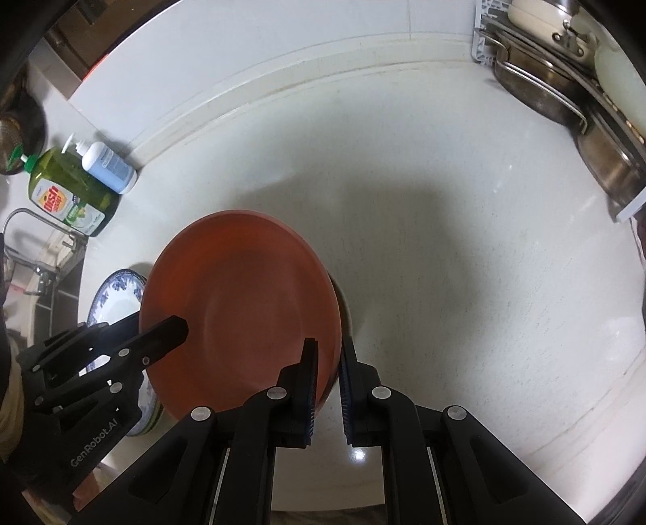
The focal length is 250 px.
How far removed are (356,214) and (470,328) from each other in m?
0.144

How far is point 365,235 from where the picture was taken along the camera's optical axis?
218mm

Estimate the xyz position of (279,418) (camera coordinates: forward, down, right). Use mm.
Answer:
(68, 43, -15)

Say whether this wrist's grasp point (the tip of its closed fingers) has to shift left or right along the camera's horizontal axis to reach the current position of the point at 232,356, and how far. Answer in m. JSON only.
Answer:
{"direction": "left", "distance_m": 0.062}

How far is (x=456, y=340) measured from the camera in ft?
0.577

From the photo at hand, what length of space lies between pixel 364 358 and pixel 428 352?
0.168ft

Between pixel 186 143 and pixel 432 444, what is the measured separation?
0.489 meters

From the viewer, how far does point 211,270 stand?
0.145m

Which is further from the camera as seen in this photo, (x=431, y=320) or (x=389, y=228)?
(x=389, y=228)

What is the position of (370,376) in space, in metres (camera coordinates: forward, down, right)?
(0.085, 0.036, 0.016)

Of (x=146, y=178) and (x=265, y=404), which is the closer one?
(x=265, y=404)

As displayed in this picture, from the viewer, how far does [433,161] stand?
22.7 centimetres

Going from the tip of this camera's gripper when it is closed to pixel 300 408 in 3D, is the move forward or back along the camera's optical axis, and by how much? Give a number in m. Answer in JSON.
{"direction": "back", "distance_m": 0.059}

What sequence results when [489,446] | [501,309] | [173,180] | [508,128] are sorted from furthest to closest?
[173,180]
[508,128]
[501,309]
[489,446]

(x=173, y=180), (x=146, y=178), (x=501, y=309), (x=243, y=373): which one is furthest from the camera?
(x=146, y=178)

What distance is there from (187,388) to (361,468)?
5.84 inches

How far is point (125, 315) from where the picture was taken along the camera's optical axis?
0.828 feet

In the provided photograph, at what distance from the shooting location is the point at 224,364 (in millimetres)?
147

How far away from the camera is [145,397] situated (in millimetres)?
193

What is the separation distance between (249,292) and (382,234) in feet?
0.416

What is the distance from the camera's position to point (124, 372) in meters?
0.078

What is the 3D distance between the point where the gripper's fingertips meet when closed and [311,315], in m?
0.020

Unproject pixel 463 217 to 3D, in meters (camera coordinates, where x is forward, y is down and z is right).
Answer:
(0.203, -0.057, 0.128)

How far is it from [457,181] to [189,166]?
0.364 metres

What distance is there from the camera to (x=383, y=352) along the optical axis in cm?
18.6

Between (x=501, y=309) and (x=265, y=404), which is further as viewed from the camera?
(x=501, y=309)

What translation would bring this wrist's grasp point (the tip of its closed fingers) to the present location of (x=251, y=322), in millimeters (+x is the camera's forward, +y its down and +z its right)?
(20, -9, -48)
